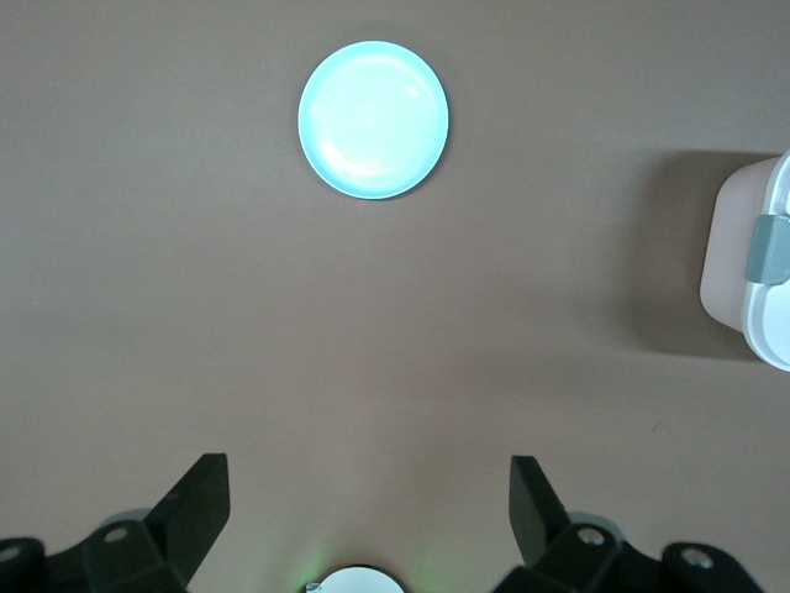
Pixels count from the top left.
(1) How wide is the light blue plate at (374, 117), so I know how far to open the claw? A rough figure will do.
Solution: 18 centimeters
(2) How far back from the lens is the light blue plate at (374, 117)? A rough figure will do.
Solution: 59 centimeters
